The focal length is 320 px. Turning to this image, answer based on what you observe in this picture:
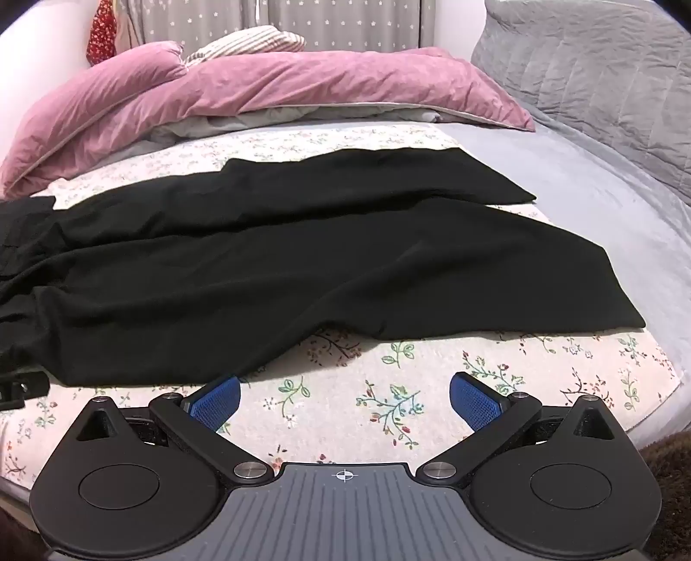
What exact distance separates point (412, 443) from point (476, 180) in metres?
0.453

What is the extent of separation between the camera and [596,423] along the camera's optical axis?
66 mm

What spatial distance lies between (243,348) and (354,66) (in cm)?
76.9

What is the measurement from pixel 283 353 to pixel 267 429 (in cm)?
5.2

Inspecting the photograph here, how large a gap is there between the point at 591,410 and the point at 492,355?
0.155 metres

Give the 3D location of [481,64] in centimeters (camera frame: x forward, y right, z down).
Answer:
(116.6, 63.5, -113.8)

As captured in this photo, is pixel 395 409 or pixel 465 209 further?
pixel 465 209

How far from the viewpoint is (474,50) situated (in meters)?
1.191

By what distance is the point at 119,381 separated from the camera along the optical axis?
19.9cm

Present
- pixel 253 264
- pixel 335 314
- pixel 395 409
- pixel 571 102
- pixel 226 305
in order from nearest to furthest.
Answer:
1. pixel 395 409
2. pixel 335 314
3. pixel 226 305
4. pixel 253 264
5. pixel 571 102

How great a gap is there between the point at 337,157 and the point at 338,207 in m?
0.155

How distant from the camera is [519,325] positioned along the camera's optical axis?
0.236m

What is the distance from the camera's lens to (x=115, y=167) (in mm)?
595

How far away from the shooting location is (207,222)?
33.9cm

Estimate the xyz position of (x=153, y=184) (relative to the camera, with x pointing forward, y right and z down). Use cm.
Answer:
(42.9, -32.0, -18.6)

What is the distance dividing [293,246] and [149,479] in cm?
29.6

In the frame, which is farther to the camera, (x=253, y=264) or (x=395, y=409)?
(x=253, y=264)

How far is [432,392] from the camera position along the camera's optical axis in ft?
0.648

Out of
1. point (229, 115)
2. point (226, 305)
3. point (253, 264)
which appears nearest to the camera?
point (226, 305)

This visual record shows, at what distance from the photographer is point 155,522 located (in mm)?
37

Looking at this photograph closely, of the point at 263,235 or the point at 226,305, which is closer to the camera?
the point at 226,305

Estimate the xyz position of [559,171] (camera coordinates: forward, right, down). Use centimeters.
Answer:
(57.8, 47.0, -28.8)

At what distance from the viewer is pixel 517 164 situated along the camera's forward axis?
1.890 feet
